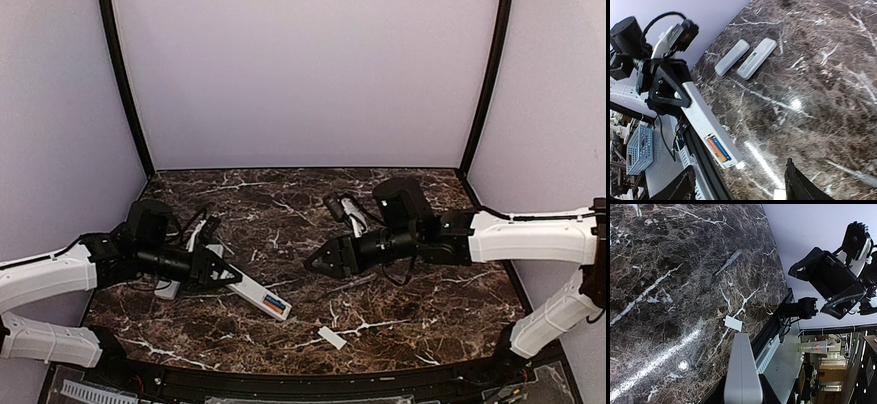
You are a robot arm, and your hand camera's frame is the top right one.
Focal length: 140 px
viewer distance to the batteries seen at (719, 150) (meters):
0.203
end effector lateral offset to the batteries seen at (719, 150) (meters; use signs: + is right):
-0.031
